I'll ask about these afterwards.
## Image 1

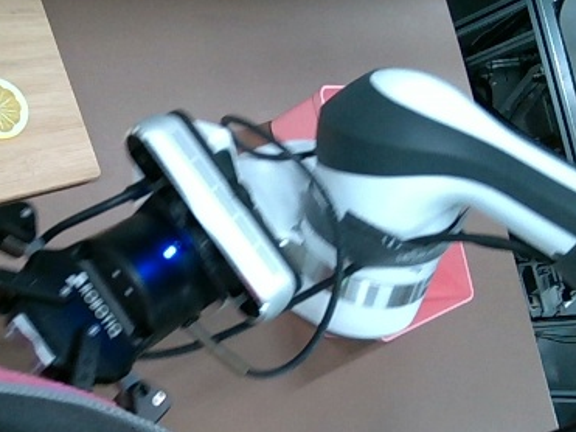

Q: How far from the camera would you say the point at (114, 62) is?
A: 682 millimeters.
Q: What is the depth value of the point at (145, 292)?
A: 334 millimeters.
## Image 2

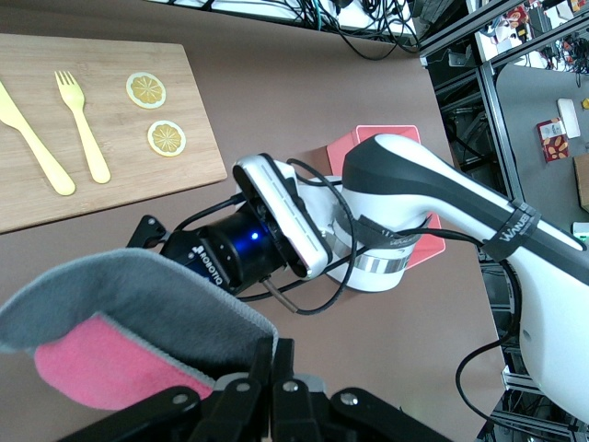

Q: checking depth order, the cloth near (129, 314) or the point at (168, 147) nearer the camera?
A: The cloth near (129, 314).
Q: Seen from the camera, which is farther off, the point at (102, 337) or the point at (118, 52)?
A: The point at (118, 52).
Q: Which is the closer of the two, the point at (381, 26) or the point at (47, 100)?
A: The point at (47, 100).
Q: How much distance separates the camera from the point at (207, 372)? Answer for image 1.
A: 678 millimeters.
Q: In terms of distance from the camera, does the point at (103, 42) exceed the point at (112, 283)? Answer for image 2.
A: Yes.
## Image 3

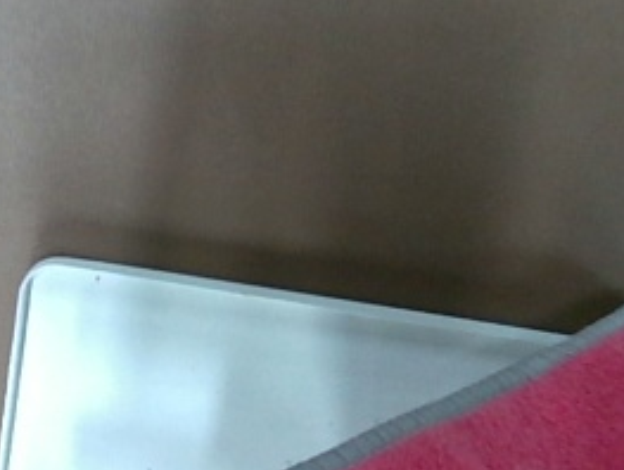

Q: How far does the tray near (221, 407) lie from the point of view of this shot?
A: 273 millimeters.
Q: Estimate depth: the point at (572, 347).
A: 237 millimeters.
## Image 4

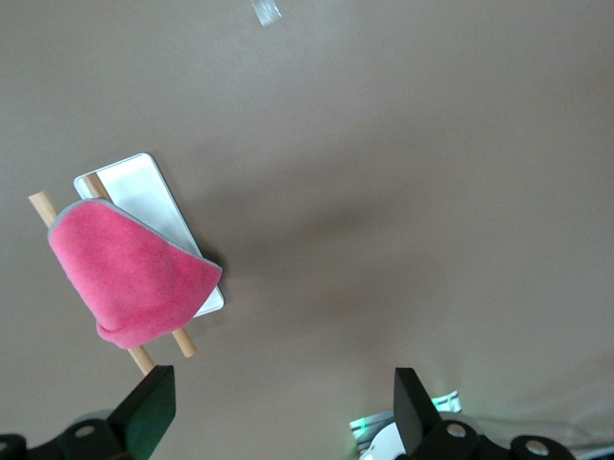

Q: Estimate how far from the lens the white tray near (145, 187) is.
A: 480 millimeters.
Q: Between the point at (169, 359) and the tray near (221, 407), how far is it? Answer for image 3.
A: 22 millimeters.
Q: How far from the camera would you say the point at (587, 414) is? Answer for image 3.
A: 220 millimeters.
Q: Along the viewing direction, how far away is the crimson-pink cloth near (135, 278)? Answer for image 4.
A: 402 millimeters.
